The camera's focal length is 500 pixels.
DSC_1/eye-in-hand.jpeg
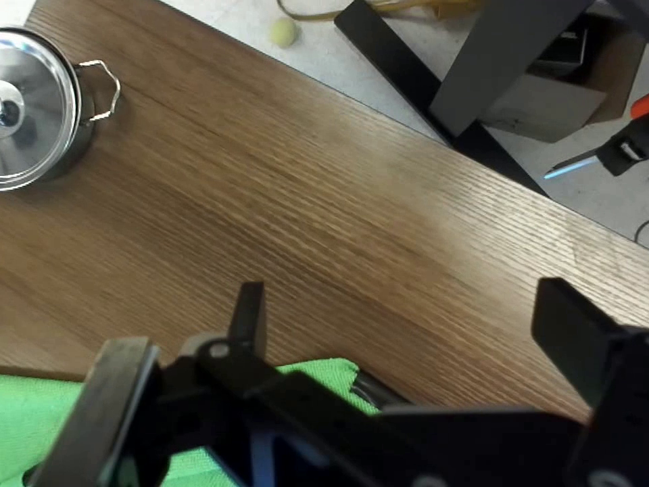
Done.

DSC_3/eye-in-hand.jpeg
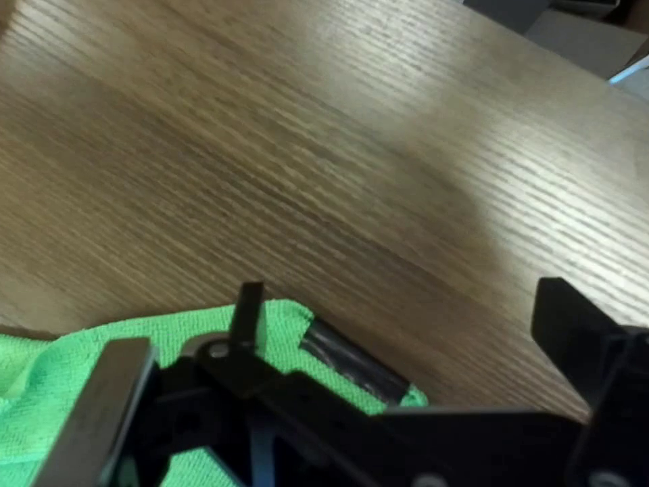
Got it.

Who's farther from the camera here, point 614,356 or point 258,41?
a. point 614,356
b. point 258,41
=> b
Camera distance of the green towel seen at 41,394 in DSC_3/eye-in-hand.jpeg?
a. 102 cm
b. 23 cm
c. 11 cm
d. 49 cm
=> b
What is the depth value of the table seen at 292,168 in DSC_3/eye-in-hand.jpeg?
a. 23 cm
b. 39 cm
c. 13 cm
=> a
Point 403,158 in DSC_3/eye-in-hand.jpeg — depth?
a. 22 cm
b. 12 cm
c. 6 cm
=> a
